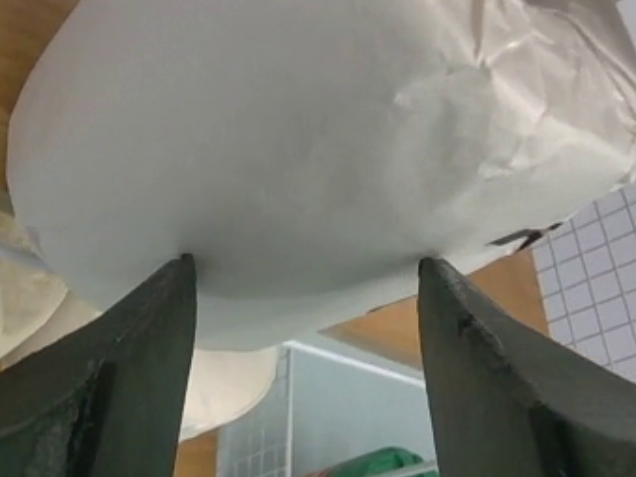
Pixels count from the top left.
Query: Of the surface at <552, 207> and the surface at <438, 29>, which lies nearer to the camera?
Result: surface at <438, 29>
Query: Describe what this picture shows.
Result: A close-up view past two dark gripper fingers shows a large whitish object with a crinkled end, with pale rounded shapes, a wooden-looking surface, a light bin with something green in it and a white grid-patterned area around it.
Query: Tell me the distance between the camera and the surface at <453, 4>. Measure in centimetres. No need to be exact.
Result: 11
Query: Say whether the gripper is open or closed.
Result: Open, with its fingers apart
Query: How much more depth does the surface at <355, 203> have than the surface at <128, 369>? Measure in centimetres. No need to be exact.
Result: 4
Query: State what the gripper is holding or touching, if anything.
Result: The gripper's fingers appear to be at the edge of a large, smooth whitish object with a crinkled end, though it's unclear whether they are gripping it.
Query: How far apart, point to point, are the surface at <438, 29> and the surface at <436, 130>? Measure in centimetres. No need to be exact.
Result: 2
